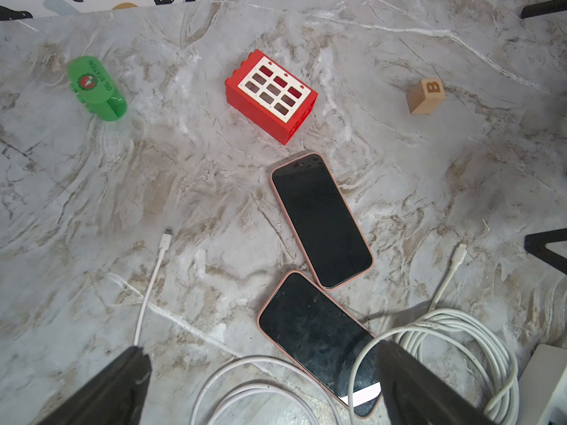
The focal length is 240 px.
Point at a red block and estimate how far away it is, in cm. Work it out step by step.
Location: (270, 96)
Edge pixels: (235, 70), (303, 121)
Apparent size = √((303 − 235)² + (121 − 70)²) = 85 px
True size ≈ 10.1 cm
Depth = focal length × true size ÷ apparent size = 240 × 10.1 ÷ 85 = 28.5 cm
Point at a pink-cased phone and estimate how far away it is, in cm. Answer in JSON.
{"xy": [308, 154], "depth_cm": 29.6}
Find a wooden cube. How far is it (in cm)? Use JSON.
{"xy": [426, 95], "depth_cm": 31.0}
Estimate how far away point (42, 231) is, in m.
0.260
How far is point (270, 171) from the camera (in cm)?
30.0
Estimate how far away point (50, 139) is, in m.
0.283
